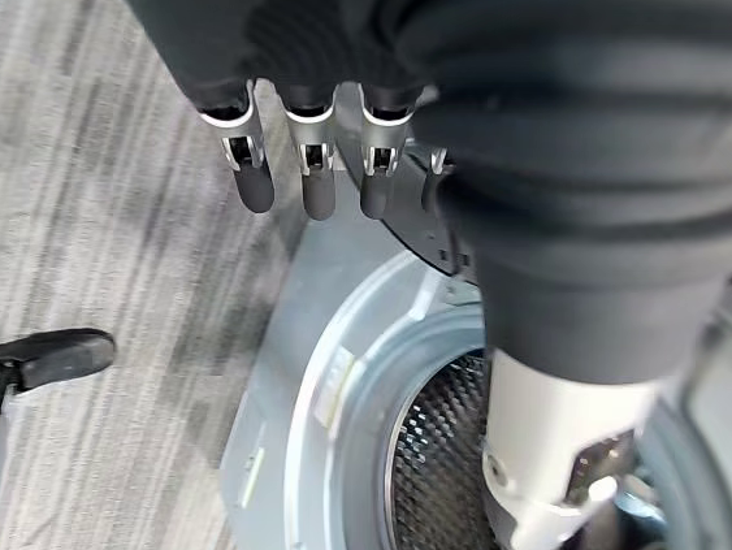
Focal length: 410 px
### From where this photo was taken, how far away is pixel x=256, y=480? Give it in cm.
Approximately 53.6 centimeters.

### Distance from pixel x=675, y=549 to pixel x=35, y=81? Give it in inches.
That's roughly 26.2 inches.

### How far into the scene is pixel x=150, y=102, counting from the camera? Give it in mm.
Close to 501 millimeters.

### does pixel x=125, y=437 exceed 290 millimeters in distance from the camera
yep

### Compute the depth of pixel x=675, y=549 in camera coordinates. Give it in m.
0.202 meters, roughly.

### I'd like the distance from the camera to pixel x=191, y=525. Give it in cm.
I'd say 65.6 centimeters.

